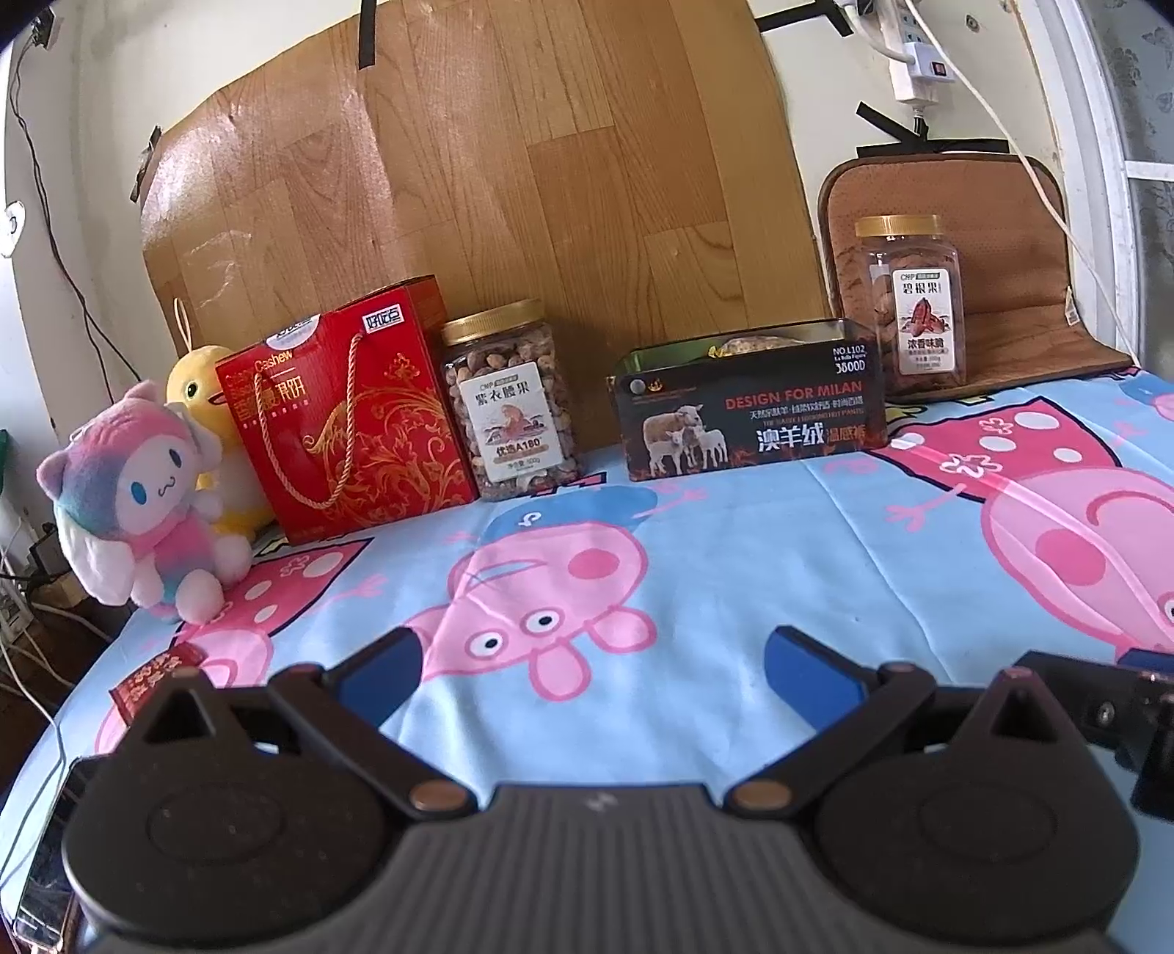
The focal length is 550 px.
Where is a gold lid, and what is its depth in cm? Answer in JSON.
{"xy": [494, 322], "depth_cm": 39.7}
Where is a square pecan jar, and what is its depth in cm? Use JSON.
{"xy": [918, 307], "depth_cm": 40.1}
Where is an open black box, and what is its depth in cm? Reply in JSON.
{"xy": [749, 403], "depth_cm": 36.8}
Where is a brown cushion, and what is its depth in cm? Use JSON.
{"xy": [1013, 256], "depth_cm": 45.0}
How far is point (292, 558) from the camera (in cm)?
43.6
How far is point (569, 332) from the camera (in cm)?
52.7
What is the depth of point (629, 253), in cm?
49.4
